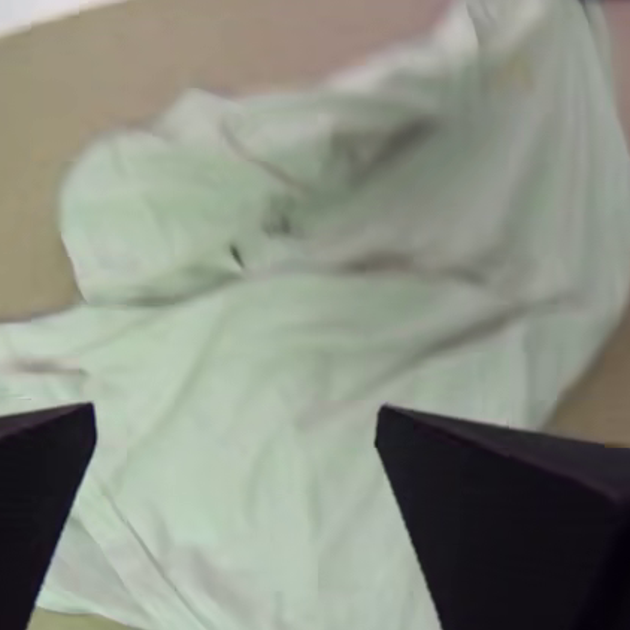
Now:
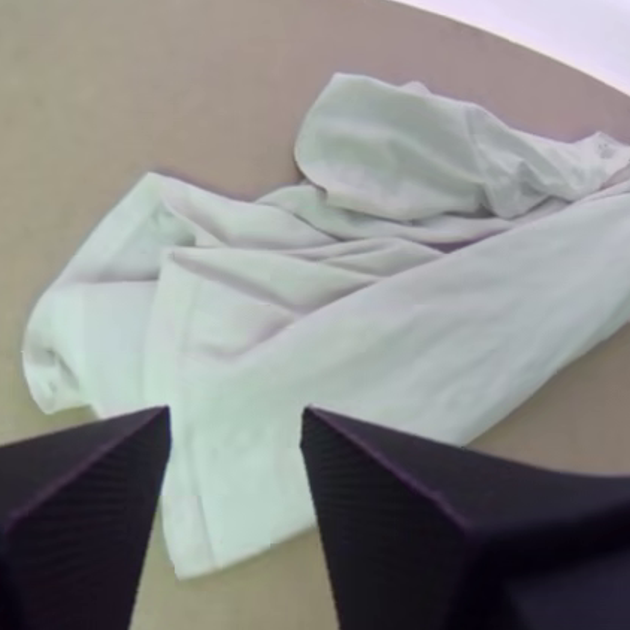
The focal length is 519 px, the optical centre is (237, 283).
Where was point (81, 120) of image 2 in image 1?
[54, 168]
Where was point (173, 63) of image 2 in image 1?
[121, 93]
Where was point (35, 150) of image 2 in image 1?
[21, 207]
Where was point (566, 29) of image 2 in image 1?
out of view
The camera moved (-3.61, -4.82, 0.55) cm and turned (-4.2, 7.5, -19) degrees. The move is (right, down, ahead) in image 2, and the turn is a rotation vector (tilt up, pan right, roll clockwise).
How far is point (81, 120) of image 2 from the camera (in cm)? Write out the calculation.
In image 1: (54, 168)
Lens distortion: too large to triangulate
Depth by eye ≈ 34.1 cm
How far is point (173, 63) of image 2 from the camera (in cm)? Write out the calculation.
In image 1: (121, 93)
Lens distortion: too large to triangulate
Depth by eye ≈ 37.5 cm
